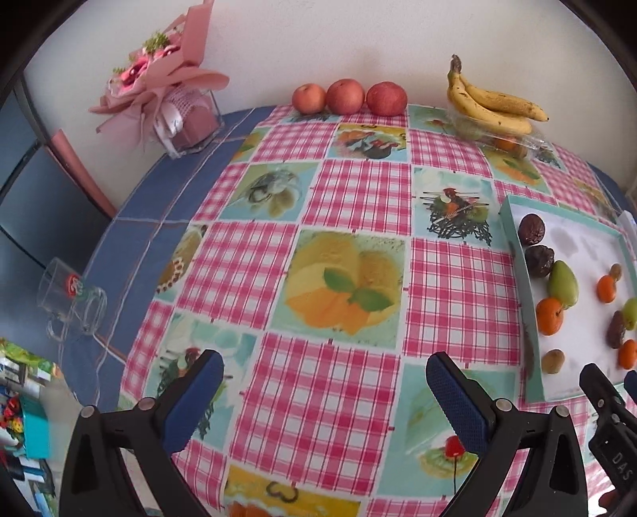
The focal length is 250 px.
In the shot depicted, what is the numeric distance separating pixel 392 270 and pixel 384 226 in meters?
0.053

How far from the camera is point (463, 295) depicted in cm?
20.0

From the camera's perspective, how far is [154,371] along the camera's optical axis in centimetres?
20.4

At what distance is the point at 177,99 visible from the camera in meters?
0.277

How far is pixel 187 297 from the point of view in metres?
0.244

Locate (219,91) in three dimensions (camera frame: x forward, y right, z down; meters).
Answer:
(0.438, -0.259, -0.476)

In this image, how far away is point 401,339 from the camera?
0.631ft

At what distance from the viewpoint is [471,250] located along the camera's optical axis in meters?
0.220

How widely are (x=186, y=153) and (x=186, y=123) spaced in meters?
0.079

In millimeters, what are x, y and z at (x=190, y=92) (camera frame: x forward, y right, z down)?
(288, -234, -332)

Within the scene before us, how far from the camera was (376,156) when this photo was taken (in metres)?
0.301

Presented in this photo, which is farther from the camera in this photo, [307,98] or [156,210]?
[307,98]

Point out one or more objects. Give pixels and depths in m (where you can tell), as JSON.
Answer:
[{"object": "tipped glass mug", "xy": [74, 298]}, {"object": "tray", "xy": [514, 247], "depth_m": 0.198}, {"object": "bouquet", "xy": [163, 92]}]

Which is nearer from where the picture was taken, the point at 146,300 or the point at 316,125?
the point at 146,300

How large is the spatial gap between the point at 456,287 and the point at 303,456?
0.653 ft

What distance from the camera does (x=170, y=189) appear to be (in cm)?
36.1

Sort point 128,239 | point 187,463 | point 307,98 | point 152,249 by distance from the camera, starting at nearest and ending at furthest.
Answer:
point 187,463, point 152,249, point 128,239, point 307,98

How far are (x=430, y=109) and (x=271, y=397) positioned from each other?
54.9 centimetres
